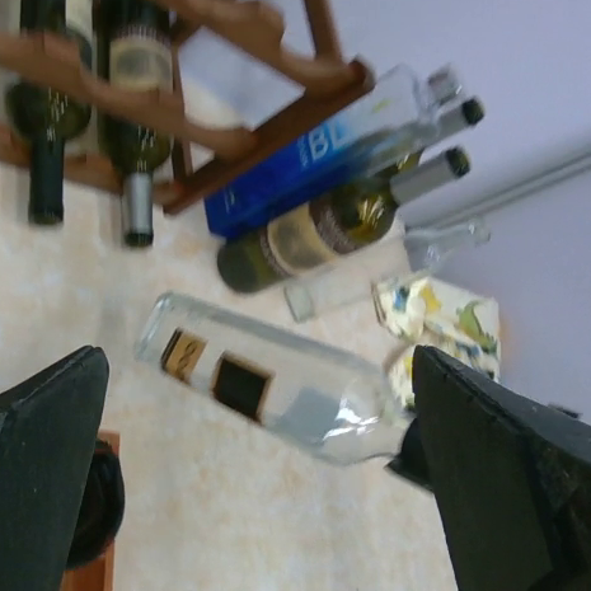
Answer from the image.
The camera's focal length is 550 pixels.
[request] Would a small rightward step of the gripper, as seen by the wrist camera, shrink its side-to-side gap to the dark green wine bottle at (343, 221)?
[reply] Yes.
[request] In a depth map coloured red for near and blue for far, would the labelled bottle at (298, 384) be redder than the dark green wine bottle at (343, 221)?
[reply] Yes.
